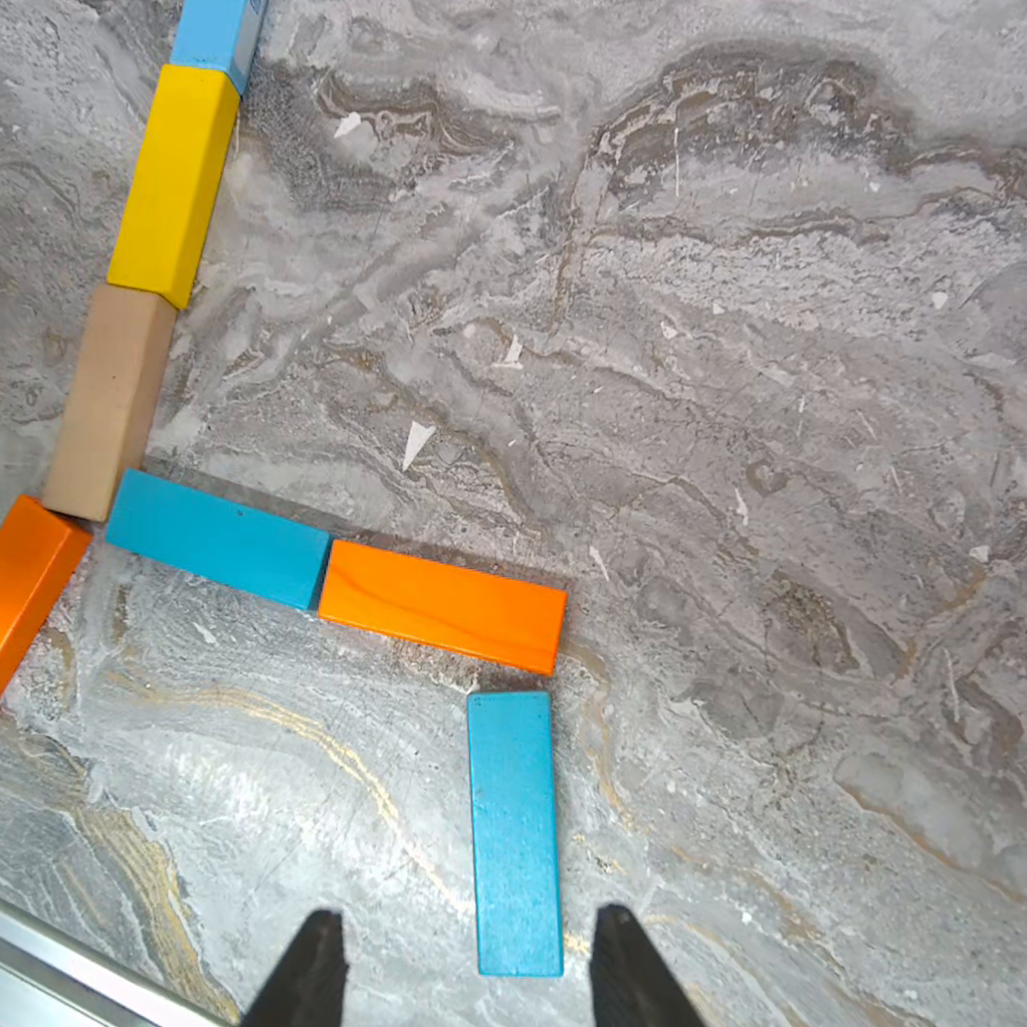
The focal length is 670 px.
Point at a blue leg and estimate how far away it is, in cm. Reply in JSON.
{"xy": [515, 837], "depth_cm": 23.8}
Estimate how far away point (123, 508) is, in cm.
27.1
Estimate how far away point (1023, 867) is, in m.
0.225
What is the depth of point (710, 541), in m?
0.250
